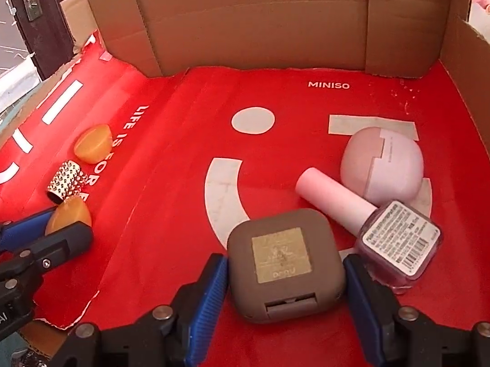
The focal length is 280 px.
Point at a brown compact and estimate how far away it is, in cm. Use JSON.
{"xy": [284, 263], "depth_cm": 11.0}
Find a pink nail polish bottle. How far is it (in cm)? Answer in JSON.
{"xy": [398, 240], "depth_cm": 11.2}
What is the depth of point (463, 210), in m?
0.132
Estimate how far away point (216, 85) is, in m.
0.231
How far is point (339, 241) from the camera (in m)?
0.135
